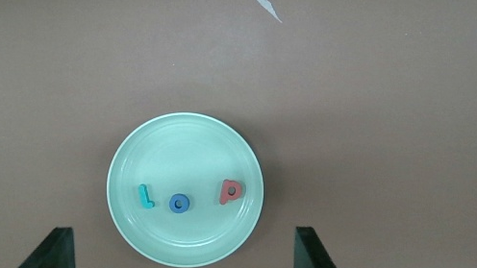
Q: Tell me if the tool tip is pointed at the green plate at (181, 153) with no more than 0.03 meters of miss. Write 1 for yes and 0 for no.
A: 0
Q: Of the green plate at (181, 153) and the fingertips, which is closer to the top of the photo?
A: the green plate at (181, 153)
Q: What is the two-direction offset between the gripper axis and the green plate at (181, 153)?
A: left: 2.6 centimeters / down: 4.3 centimeters
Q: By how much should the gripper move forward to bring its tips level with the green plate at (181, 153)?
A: 32.0 centimeters
